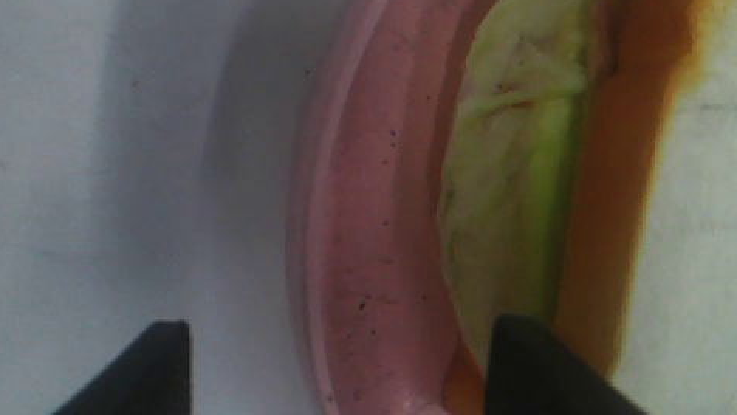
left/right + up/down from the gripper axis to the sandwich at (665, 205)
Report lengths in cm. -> right: 6.8 cm, up: 0.8 cm
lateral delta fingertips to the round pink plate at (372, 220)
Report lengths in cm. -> right: 0.9 cm
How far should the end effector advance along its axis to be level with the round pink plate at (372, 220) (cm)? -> 6.6 cm
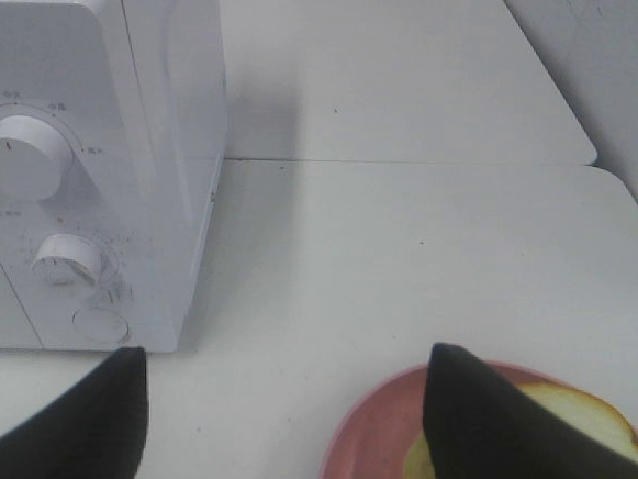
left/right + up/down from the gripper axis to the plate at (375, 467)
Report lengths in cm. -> right: 5.7 cm, down: 17.4 cm
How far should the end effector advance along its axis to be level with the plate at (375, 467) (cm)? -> 16.2 cm
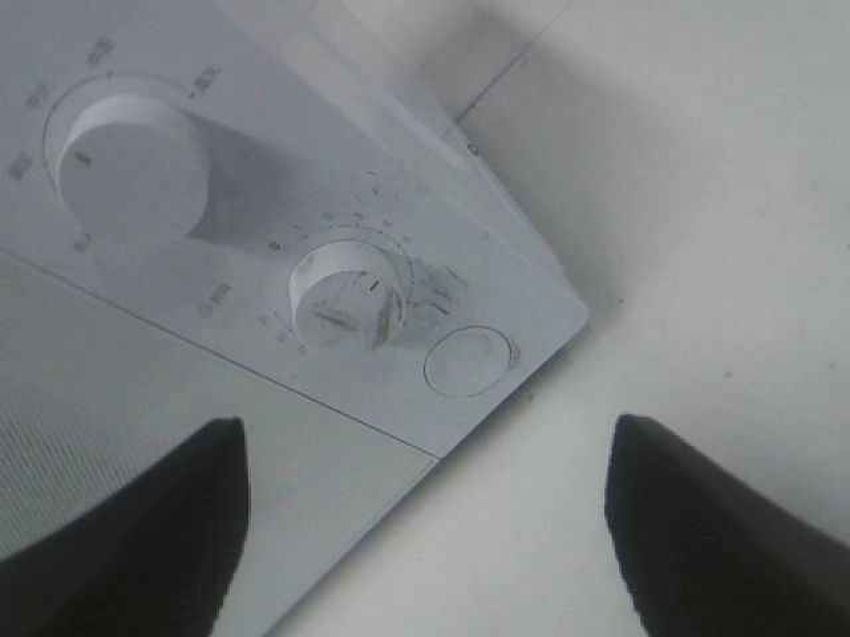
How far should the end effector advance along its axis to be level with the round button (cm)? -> 13.2 cm
